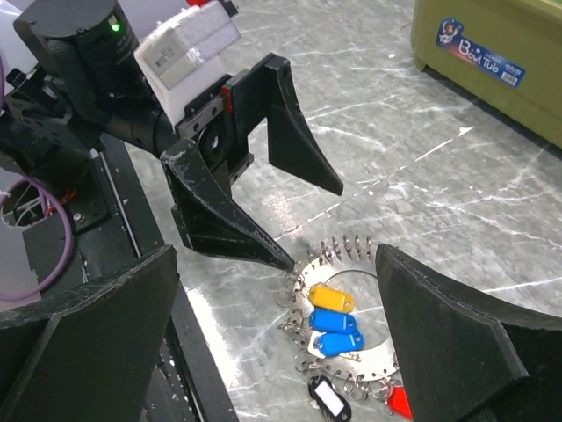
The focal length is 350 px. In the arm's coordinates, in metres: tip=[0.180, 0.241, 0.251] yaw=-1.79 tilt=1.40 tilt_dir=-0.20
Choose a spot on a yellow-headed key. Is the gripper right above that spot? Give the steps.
Yellow-headed key: pixel (322, 296)
Going straight down, the gripper lands at: (313, 342)
Error right in the image ≈ 0.011 m
Error up in the image ≈ 0.047 m
Image right, in the arm's axes = (cos(yaw), sin(yaw)) = (cos(-1.79), sin(-1.79)) = (-0.217, -0.976)
Image up, in the arm's axes = (-sin(yaw), cos(yaw)) = (0.976, -0.217)
Move = error right × image right + error up × image up = 0.011 × (-0.217, -0.976) + 0.047 × (0.976, -0.217) = (0.043, -0.021) m
Goal = tip + move = (0.180, 0.241) + (0.043, -0.021) = (0.223, 0.220) m
Distance to move = √(0.043² + (-0.021)²) = 0.048 m
Lined up (within 0.02 m)? 0.048 ≥ 0.02, so no
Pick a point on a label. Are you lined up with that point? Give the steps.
Label: pixel (451, 40)
Going straight down, the gripper lands at: (313, 342)
Error right in the image ≈ 0.191 m
Error up in the image ≈ 0.344 m
Image right, in the arm's axes = (cos(yaw), sin(yaw)) = (cos(-1.79), sin(-1.79)) = (-0.217, -0.976)
Image up, in the arm's axes = (-sin(yaw), cos(yaw)) = (0.976, -0.217)
Move = error right × image right + error up × image up = 0.191 × (-0.217, -0.976) + 0.344 × (0.976, -0.217) = (0.294, -0.261) m
Goal = tip + move = (0.180, 0.241) + (0.294, -0.261) = (0.474, -0.020) m
Distance to move = √(0.294² + (-0.261)²) = 0.393 m
Lined up (within 0.02 m)? 0.393 ≥ 0.02, so no
